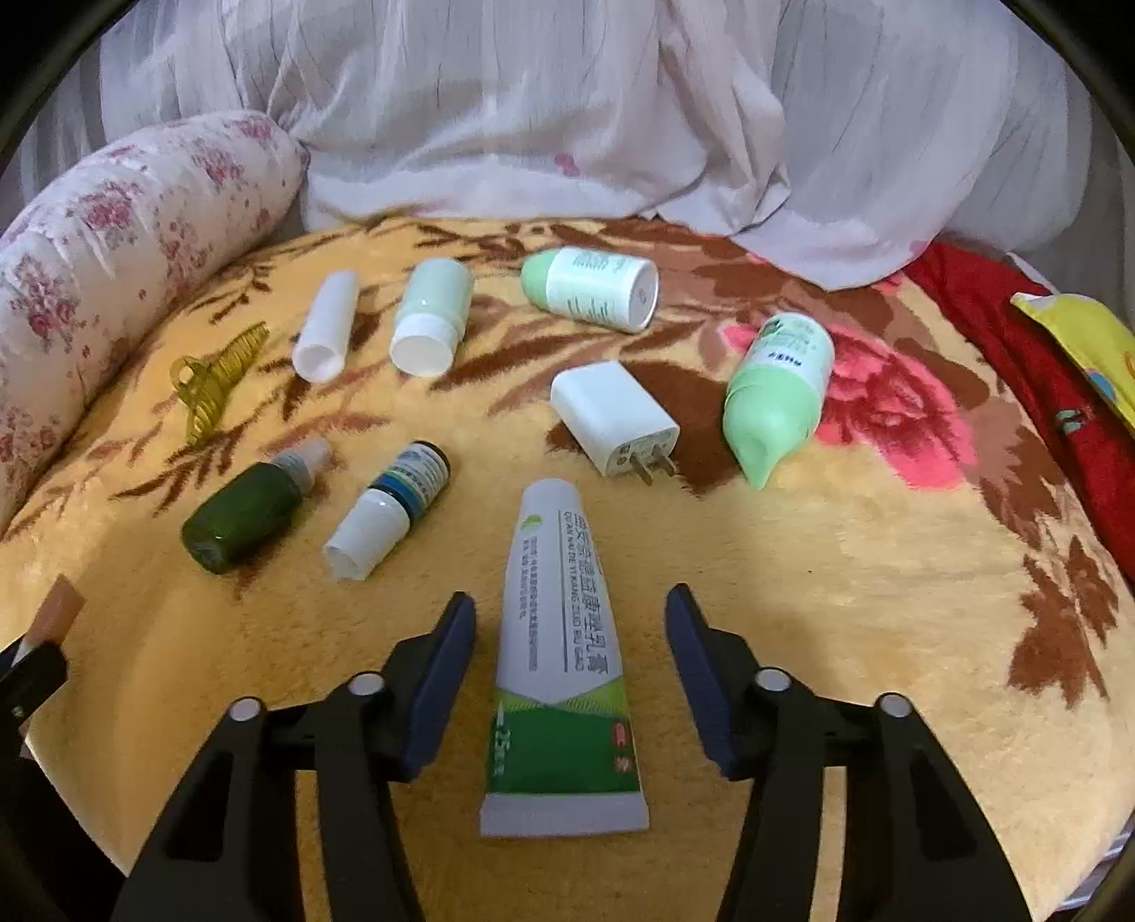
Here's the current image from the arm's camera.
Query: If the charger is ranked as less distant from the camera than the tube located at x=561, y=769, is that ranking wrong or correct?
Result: wrong
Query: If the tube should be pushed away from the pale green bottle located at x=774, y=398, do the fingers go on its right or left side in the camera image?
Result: right
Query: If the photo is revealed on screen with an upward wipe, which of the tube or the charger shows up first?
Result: the tube
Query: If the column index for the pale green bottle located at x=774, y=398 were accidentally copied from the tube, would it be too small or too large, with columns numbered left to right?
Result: too small
